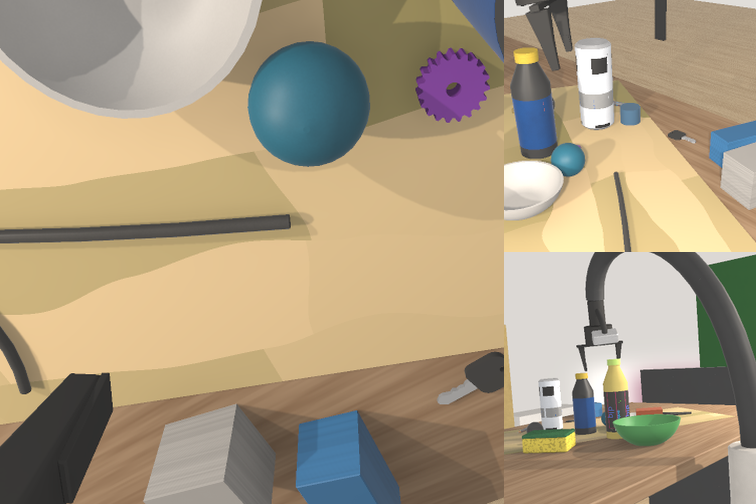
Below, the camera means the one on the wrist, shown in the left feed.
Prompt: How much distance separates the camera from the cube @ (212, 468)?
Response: 30.0 centimetres.

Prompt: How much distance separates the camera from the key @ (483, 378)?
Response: 29.2 centimetres.

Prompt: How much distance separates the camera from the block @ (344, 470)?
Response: 29.4 centimetres.

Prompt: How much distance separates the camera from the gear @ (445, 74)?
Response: 20.1 centimetres.

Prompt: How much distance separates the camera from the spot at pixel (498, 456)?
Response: 33.2 centimetres.

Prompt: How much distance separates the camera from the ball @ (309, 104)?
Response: 17.9 centimetres.

